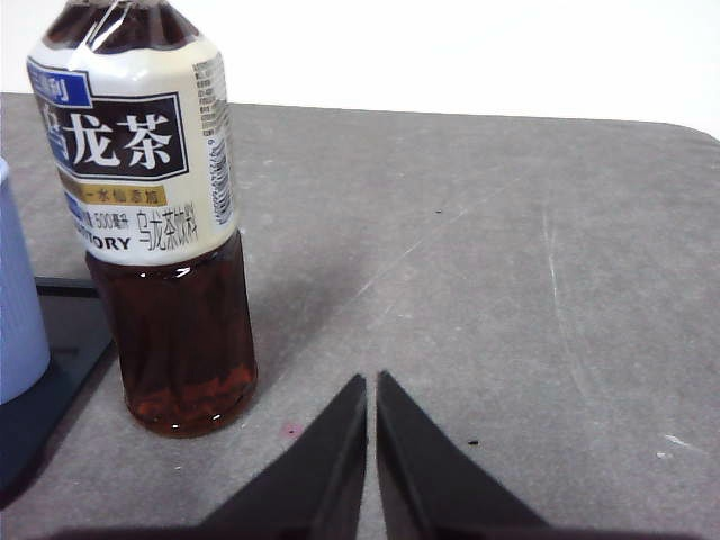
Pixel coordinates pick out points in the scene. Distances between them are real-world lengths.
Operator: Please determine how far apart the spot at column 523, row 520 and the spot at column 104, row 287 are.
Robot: Somewhere around 184 mm.
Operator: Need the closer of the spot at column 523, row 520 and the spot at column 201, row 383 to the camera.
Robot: The closer one is the spot at column 523, row 520.
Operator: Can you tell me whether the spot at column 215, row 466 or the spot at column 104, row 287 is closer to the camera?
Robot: That would be the spot at column 104, row 287.
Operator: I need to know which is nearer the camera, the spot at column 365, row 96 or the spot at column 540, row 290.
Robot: It looks like the spot at column 540, row 290 is nearer.
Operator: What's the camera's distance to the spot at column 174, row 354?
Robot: It's 217 mm away.
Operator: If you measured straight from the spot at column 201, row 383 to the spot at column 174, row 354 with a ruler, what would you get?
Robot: Approximately 21 mm.
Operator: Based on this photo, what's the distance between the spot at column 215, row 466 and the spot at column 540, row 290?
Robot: About 240 mm, straight-line.
